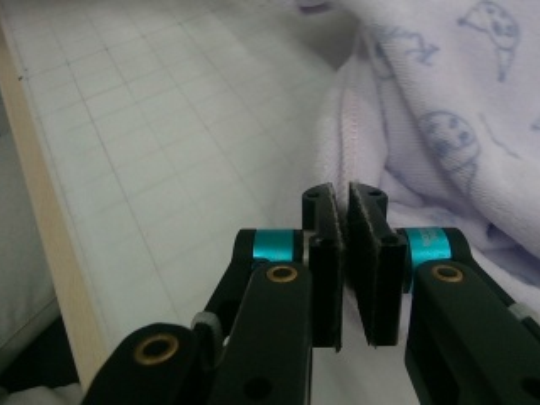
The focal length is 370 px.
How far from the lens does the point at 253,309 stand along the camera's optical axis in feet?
0.202

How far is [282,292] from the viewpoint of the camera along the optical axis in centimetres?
6.5

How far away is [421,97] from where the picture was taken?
0.145 m

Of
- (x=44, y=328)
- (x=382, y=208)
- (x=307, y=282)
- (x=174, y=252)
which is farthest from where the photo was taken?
(x=44, y=328)

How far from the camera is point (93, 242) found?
15.7cm

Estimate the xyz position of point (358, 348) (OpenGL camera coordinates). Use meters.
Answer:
(0.029, -0.048, -0.117)

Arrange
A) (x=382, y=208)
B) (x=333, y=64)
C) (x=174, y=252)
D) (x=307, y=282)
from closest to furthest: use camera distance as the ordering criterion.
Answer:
1. (x=307, y=282)
2. (x=382, y=208)
3. (x=174, y=252)
4. (x=333, y=64)

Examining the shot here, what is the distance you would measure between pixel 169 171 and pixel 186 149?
0.047 feet

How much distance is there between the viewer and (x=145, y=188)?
17.0 cm

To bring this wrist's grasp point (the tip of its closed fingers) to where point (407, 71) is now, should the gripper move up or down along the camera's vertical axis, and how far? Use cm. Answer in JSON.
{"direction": "up", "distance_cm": 6.3}

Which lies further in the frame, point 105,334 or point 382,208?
point 105,334

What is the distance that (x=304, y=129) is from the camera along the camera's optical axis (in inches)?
7.09

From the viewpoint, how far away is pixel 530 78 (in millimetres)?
166

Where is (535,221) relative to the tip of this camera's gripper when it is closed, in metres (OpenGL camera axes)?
(0.069, 0.002, -0.002)

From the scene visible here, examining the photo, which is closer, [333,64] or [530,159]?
[530,159]

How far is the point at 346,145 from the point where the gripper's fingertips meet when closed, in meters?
0.039

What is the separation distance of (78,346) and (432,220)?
14.1 centimetres

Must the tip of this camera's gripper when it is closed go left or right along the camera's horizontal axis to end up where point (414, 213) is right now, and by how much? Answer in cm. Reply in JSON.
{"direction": "right", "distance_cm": 4.1}

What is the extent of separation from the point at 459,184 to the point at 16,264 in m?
0.343

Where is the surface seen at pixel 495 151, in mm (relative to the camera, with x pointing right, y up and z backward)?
(90, 21, -138)

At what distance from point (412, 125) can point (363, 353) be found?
0.093 metres

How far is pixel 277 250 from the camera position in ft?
0.280

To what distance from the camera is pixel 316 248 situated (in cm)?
7.8

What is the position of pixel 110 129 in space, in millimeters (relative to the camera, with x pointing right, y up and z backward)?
(-81, 37, -194)

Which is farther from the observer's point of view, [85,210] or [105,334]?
[85,210]

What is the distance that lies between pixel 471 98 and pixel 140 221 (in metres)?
0.155

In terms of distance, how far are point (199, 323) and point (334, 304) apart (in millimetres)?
30
